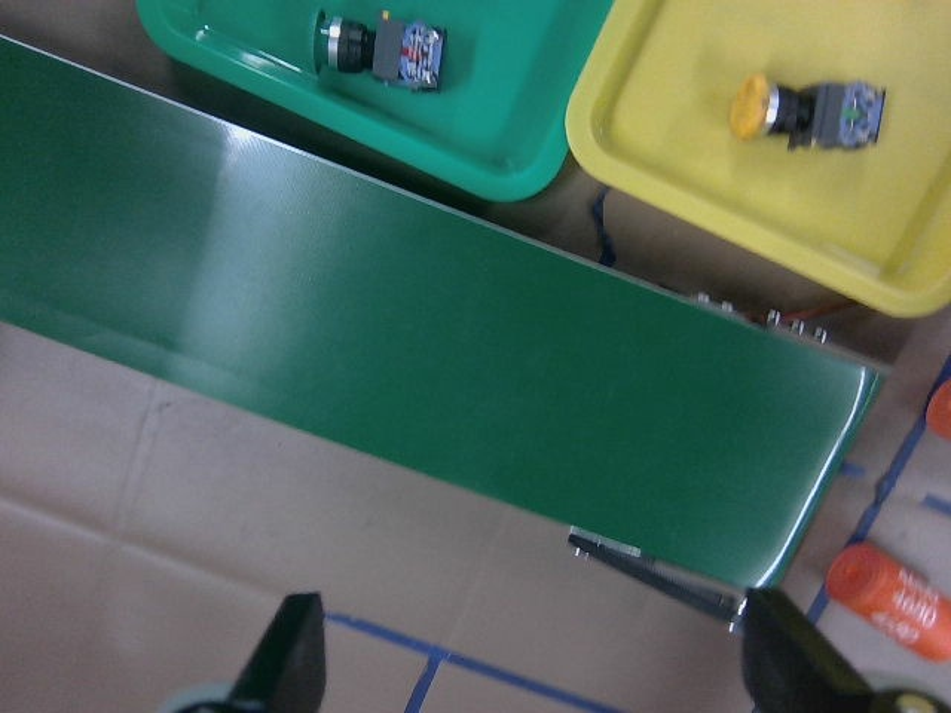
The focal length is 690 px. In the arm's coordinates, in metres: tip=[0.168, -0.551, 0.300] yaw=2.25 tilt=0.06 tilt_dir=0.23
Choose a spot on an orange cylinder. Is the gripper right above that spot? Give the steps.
Orange cylinder: at (867, 580)
Where the gripper would land: (511, 400)
Gap right in the picture ≈ 0.238 m
Gap up in the picture ≈ -0.138 m
Picture right, in the arm's axes = (cos(yaw), sin(yaw)) = (cos(2.25), sin(2.25)) = (-0.628, 0.778)
Picture up, in the arm's axes = (-sin(yaw), cos(yaw)) = (-0.778, -0.628)
Move = gap right * picture right + gap up * picture up = 0.238 * (-0.628, 0.778) + (-0.138) * (-0.778, -0.628) = (-0.042, 0.272) m
New position = tip + move = (0.168, -0.551) + (-0.042, 0.272) = (0.126, -0.279) m
Distance to move = sqrt((-0.042)^2 + 0.272^2) = 0.275 m
Lined up (within 0.02 m)? 0.275 >= 0.02, so no
